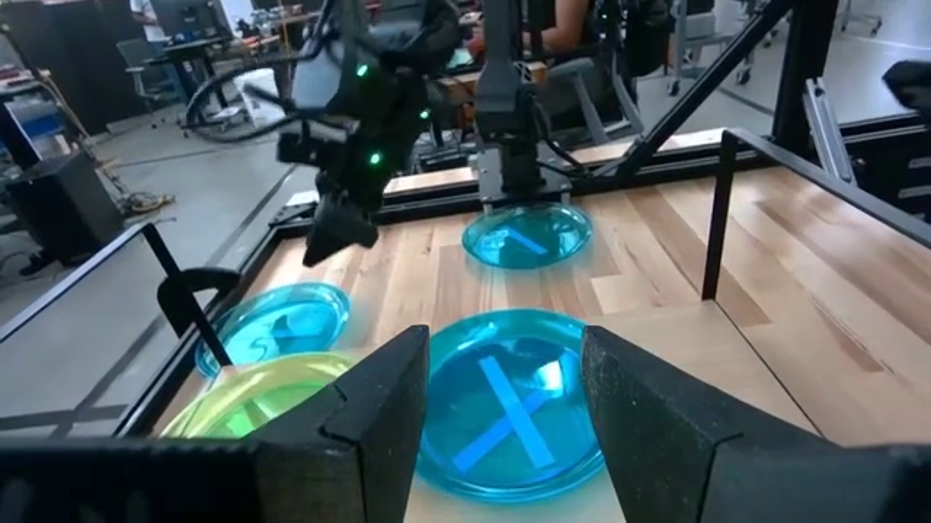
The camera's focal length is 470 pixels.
Counting only the direction the gripper points, the blue plate near (509, 443) is ahead of the jaw tips by 13.5 centimetres.
To face the blue plate near (509, 443) head-on, the arm should shift in its camera frame down.
